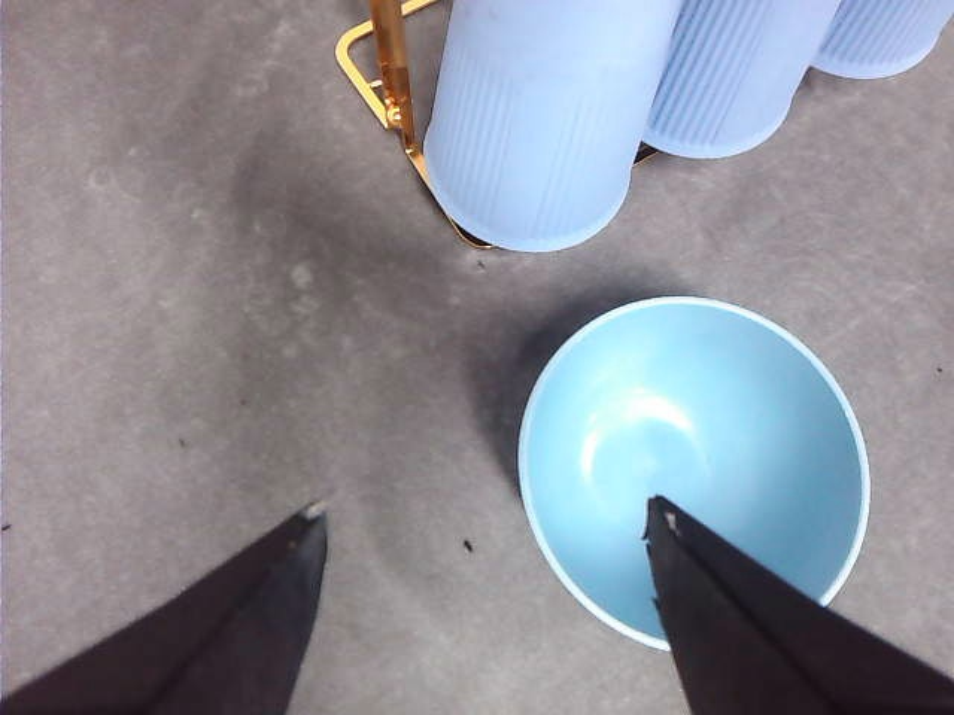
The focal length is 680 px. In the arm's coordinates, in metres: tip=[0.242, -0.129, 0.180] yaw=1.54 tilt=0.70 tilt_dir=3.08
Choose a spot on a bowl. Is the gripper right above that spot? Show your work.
Bowl: pixel (687, 401)
Where the gripper would land: (483, 562)
Error right in the image ≈ 0.086 m
Error up in the image ≈ 0.063 m
Image right, in the arm's axes = (cos(yaw), sin(yaw)) = (cos(1.54), sin(1.54)) = (0.031, 1.000)
Image up, in the arm's axes = (-sin(yaw), cos(yaw)) = (-1.000, 0.031)
Move = error right × image right + error up × image up = 0.086 × (0.031, 1.000) + 0.063 × (-1.000, 0.031) = (-0.060, 0.088) m
Goal = tip + move = (0.242, -0.129) + (-0.060, 0.088) = (0.182, -0.041) m
Distance to move = √((-0.060)² + 0.088²) = 0.107 m
Lined up (within 0.02 m)? 0.107 ≥ 0.02, so no
